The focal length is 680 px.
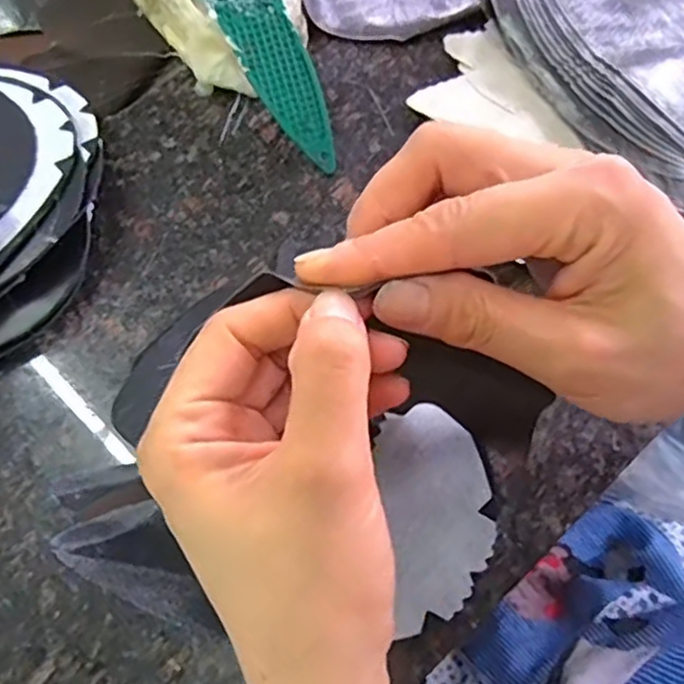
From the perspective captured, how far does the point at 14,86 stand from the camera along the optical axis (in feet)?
1.29

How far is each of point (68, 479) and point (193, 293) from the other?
0.12 meters

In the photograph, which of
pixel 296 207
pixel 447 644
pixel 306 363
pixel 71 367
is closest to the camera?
pixel 306 363

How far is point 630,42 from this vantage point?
388 millimetres

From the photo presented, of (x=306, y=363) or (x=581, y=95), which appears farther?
(x=581, y=95)

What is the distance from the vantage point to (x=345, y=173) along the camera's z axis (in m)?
0.41

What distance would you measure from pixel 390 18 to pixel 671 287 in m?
0.33

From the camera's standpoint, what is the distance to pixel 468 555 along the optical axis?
1.076 feet

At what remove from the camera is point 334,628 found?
0.17 meters

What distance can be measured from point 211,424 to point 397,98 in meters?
0.30

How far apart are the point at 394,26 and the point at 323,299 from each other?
312 millimetres

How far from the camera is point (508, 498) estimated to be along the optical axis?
1.134 feet

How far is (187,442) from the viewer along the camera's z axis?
187 mm

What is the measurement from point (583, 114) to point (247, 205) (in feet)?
0.65

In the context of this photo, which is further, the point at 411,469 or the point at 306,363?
the point at 411,469

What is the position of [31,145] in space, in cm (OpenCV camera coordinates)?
(-17.4, -11.1, 37.4)

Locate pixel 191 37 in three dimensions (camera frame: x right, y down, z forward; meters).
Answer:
(-0.091, -0.185, 0.406)

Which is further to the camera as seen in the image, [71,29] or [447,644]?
[71,29]

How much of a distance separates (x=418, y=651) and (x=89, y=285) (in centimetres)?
25.9

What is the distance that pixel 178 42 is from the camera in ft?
1.39

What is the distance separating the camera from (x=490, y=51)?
0.43 metres

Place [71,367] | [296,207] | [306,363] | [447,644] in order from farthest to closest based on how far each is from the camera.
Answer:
[296,207]
[71,367]
[447,644]
[306,363]

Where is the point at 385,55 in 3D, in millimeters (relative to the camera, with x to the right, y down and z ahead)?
(29, -187, 443)
